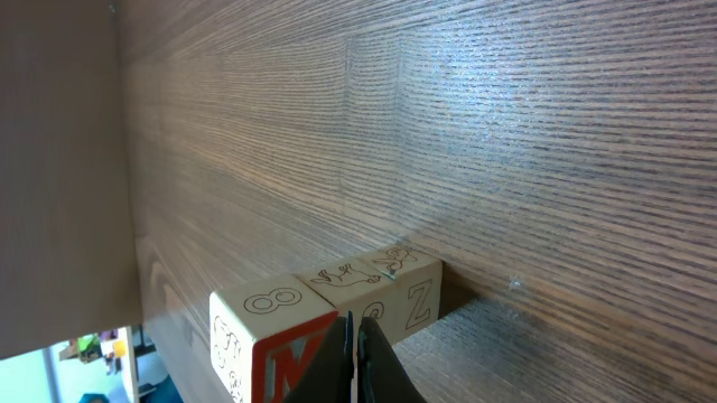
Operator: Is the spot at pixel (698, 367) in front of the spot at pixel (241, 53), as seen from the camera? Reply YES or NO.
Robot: YES
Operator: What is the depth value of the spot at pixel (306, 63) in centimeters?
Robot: 21.5 cm
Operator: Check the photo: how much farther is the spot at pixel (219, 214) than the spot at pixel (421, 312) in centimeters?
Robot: 19.3 cm
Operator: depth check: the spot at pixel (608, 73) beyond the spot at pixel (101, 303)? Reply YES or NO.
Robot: NO
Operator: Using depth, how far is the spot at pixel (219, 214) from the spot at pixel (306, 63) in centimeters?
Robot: 19.1 cm
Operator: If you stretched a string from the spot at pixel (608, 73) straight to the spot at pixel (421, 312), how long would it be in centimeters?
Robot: 10.7 cm
